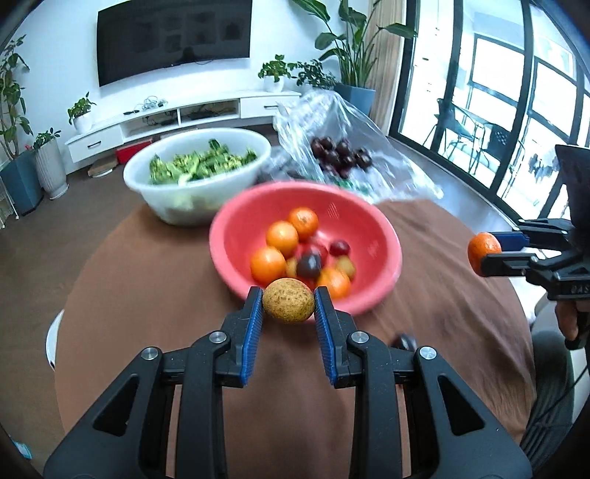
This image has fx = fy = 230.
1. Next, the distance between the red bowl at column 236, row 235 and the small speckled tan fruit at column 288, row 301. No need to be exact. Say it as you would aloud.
fifteen centimetres
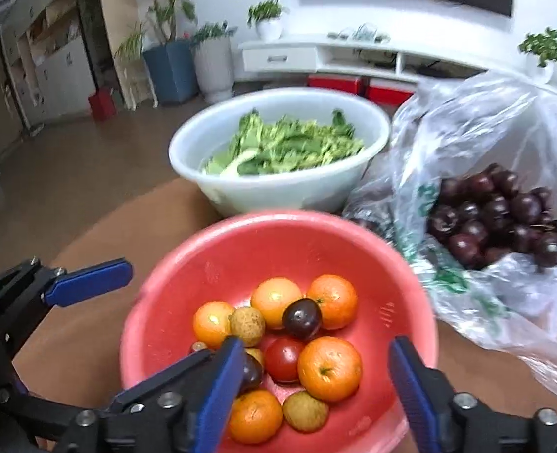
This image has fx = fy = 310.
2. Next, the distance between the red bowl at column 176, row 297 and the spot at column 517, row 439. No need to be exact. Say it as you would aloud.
twenty-two centimetres
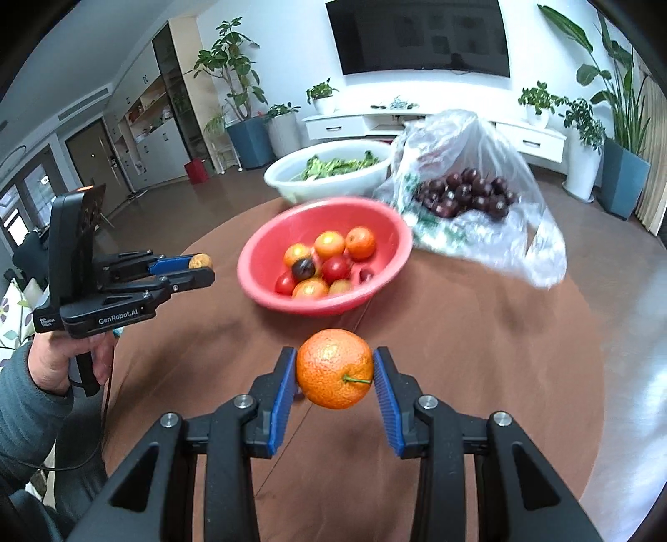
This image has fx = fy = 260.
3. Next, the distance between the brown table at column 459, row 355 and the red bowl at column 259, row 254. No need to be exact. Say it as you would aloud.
twenty-five centimetres
